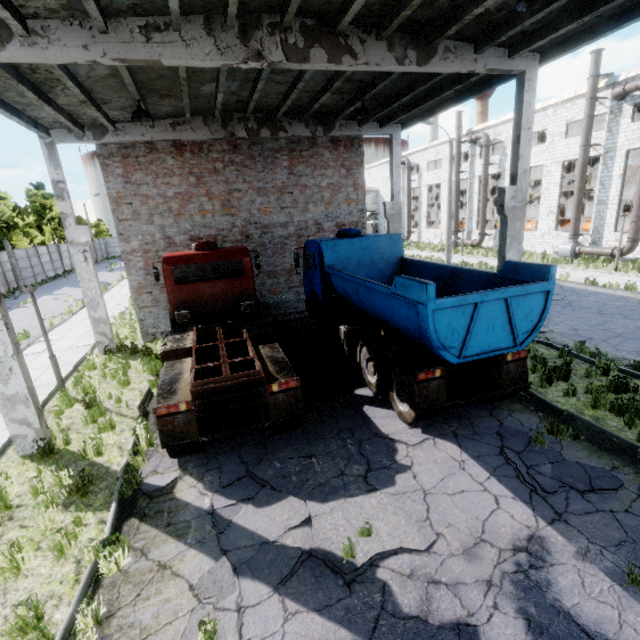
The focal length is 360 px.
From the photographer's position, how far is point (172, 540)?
5.46 m

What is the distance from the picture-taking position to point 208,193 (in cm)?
1497

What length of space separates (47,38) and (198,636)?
31.4 ft

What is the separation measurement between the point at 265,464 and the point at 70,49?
834 cm

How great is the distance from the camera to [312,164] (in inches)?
627

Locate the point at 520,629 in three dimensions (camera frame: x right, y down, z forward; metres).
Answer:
(2.23, 3.44, 3.94)

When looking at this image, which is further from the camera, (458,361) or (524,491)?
(458,361)

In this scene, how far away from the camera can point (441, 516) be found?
551cm

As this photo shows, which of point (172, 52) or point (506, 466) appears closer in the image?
point (506, 466)

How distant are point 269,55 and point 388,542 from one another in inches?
361

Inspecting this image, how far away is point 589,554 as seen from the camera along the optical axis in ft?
15.5

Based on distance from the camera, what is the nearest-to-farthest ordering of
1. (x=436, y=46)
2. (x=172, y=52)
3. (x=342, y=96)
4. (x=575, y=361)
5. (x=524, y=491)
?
(x=524, y=491) → (x=172, y=52) → (x=436, y=46) → (x=575, y=361) → (x=342, y=96)

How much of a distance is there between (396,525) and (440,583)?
0.97 m

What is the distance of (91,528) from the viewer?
5.80 m

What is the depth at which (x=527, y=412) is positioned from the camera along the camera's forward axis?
8053 millimetres

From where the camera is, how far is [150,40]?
6.99m

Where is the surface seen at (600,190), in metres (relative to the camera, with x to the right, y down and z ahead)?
(19.37, -8.87, 25.53)

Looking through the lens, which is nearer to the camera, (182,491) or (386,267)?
(182,491)

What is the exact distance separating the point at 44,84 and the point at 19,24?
361 centimetres

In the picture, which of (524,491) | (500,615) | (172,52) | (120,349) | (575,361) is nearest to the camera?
(500,615)

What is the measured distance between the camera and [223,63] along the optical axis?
24.6 feet

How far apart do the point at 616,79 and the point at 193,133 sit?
87.4 feet

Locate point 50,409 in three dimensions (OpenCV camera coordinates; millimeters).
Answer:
(-7527, 2516, 10075)
